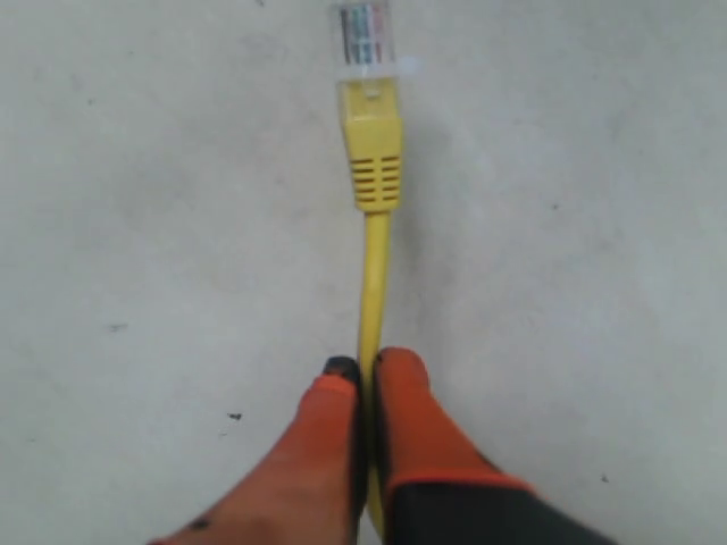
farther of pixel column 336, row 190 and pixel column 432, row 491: pixel column 336, row 190
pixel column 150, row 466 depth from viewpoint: 15 centimeters
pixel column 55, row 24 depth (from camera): 13 centimeters
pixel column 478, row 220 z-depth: 15 centimeters
